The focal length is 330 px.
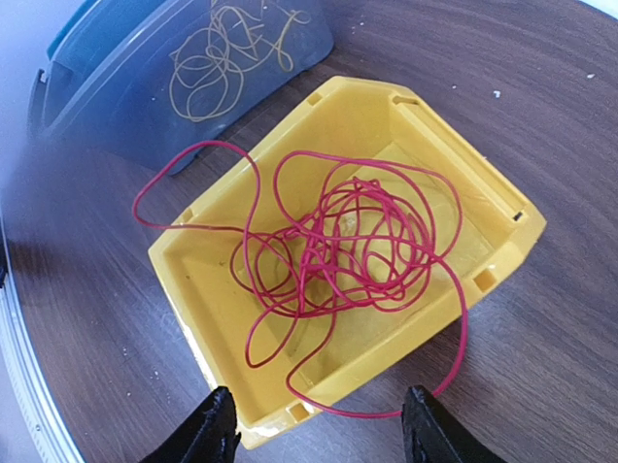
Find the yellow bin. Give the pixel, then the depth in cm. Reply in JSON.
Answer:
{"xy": [513, 242], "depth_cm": 10.7}

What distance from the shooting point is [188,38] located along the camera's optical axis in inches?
6.66

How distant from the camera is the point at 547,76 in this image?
0.597ft

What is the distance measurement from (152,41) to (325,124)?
11.3cm

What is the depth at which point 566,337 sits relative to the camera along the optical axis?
0.480 feet

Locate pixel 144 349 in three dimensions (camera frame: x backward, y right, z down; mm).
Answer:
(-255, -146, 105)

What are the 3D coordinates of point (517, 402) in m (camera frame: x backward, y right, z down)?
(-0.148, 0.122, 0.101)

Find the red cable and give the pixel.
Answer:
(338, 251)

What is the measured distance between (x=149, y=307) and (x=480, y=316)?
0.850ft

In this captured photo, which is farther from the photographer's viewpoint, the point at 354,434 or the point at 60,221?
the point at 60,221

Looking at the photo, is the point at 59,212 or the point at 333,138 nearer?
the point at 333,138

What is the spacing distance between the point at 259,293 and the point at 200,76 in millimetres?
153

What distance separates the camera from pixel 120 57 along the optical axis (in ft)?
0.489

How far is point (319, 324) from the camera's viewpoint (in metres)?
0.202

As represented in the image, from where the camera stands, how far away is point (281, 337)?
0.203 m

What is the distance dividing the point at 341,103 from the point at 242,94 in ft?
0.374

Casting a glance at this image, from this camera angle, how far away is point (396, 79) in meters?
0.227

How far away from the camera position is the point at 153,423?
0.772 feet
